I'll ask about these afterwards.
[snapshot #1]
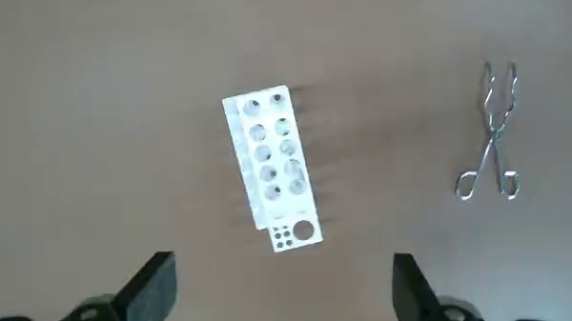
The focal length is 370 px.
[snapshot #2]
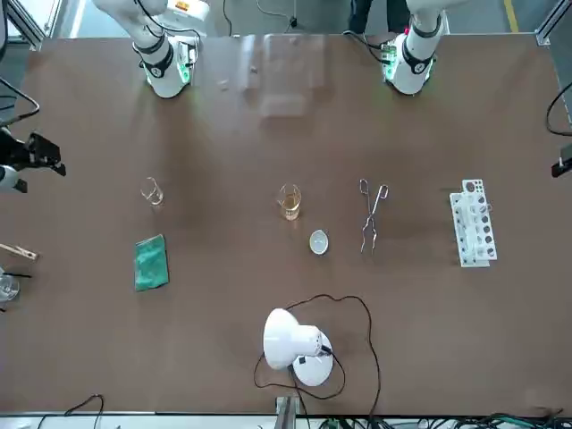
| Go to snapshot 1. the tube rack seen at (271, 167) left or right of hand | Left |
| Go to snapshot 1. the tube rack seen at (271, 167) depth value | 49.7 centimeters |
